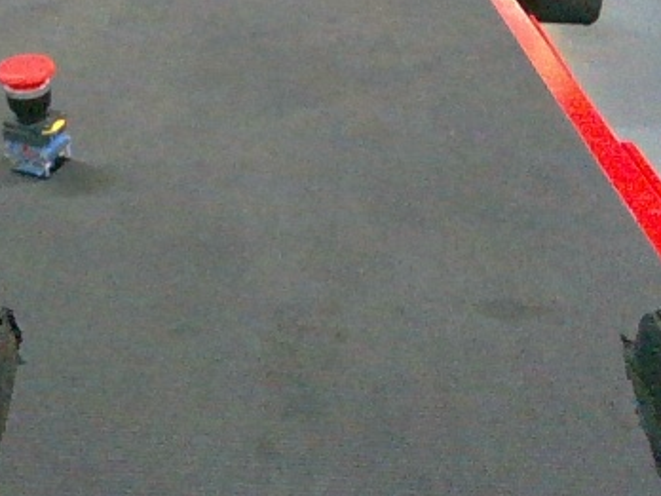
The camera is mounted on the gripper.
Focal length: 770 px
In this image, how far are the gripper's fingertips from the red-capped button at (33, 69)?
Approximately 435 millimetres.
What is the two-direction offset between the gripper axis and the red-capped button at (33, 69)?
Left by 157 millimetres, down by 128 millimetres.
